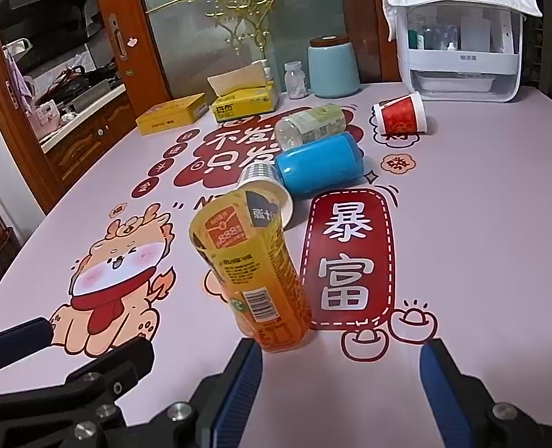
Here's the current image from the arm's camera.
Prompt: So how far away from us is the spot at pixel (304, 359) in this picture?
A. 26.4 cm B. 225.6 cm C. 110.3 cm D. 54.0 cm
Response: A. 26.4 cm

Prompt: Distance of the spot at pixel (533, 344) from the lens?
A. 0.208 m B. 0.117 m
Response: A. 0.208 m

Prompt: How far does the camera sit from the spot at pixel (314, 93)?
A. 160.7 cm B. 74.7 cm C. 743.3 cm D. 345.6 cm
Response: B. 74.7 cm

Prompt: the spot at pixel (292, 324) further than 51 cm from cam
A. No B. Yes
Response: A. No

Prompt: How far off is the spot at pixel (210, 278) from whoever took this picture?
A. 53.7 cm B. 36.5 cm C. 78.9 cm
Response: B. 36.5 cm

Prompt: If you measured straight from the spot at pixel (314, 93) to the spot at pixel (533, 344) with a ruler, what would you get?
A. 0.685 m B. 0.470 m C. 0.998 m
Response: A. 0.685 m

